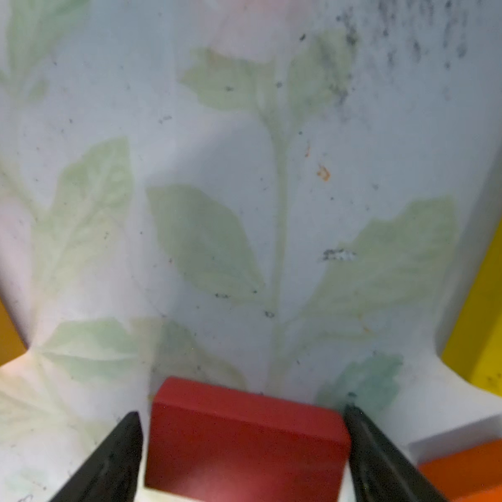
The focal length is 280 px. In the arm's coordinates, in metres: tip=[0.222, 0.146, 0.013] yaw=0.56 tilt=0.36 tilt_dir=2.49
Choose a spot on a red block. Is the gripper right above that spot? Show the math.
Red block: pixel (247, 438)
Spot straight below the gripper: (246, 418)
Error right in the picture ≈ 0.001 m
Error up in the picture ≈ 0.002 m
Picture right, in the arm's axes = (cos(yaw), sin(yaw)) = (cos(0.56), sin(0.56)) = (0.847, 0.531)
Picture up, in the arm's axes = (-sin(yaw), cos(yaw)) = (-0.531, 0.847)
Move = error right * picture right + error up * picture up = 0.001 * (0.847, 0.531) + 0.002 * (-0.531, 0.847) = (0.000, 0.002) m
Goal = tip + move = (0.222, 0.146) + (0.000, 0.002) = (0.222, 0.148) m
Distance to move = sqrt(0.000^2 + 0.002^2) = 0.002 m
Lined up (within 0.02 m)? 0.002 < 0.02, so yes
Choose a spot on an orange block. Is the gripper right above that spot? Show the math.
Orange block: pixel (482, 472)
Spot straight below the gripper: (246, 418)
Error right in the picture ≈ 0.071 m
Error up in the picture ≈ -0.008 m
Picture right, in the arm's axes = (cos(yaw), sin(yaw)) = (cos(0.56), sin(0.56)) = (0.847, 0.531)
Picture up, in the arm's axes = (-sin(yaw), cos(yaw)) = (-0.531, 0.847)
Move = error right * picture right + error up * picture up = 0.071 * (0.847, 0.531) + (-0.008) * (-0.531, 0.847) = (0.064, 0.031) m
Goal = tip + move = (0.222, 0.146) + (0.064, 0.031) = (0.286, 0.177) m
Distance to move = sqrt(0.064^2 + 0.031^2) = 0.071 m
Lined up (within 0.02 m)? 0.071 >= 0.02, so no
